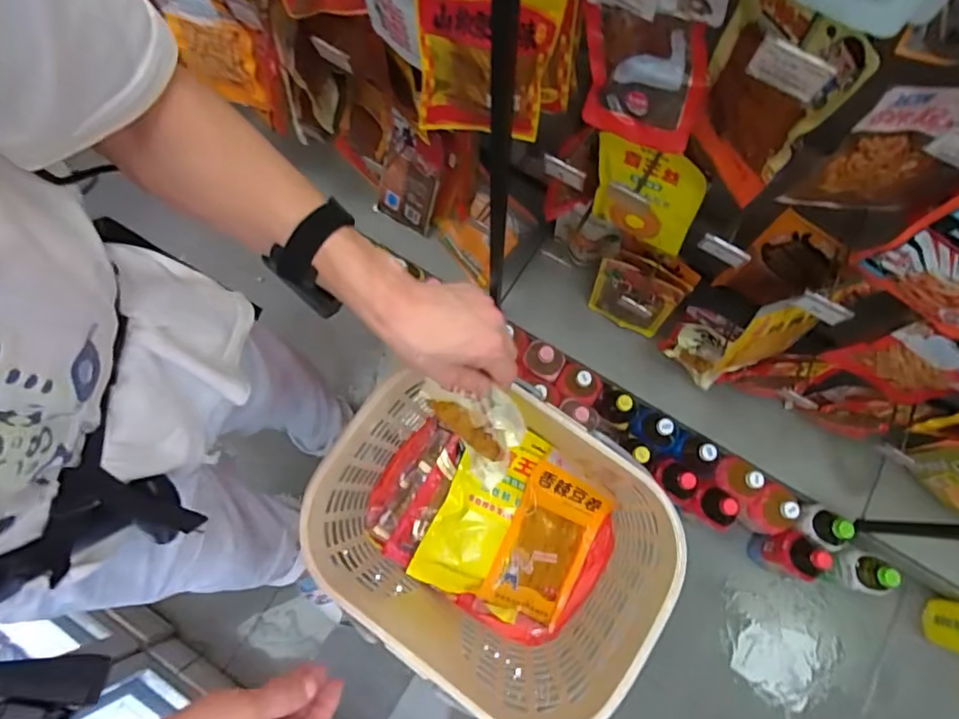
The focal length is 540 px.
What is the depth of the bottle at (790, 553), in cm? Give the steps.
Opposite edges: (750, 537), (831, 569)
True size ≈ 17.8 cm
Apparent size = sqrt((831 - 750)^2 + (569 - 537)^2) = 87 px
Depth = focal length * true size / apparent size = 540 * 17.8 / 87 = 110.5 cm
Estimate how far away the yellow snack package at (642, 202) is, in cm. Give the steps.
Opposite edges: (597, 167), (704, 198)
True size ≈ 18.1 cm
Apparent size = sqrt((704 - 597)^2 + (198 - 167)^2) = 111 px
Depth = focal length * true size / apparent size = 540 * 18.1 / 111 = 88.1 cm
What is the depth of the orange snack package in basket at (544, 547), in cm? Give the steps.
Opposite edges: (572, 473), (506, 623)
True size ≈ 23.1 cm
Apparent size = sqrt((572 - 506)^2 + (623 - 473)^2) = 164 px
Depth = focal length * true size / apparent size = 540 * 23.1 / 164 = 76.1 cm
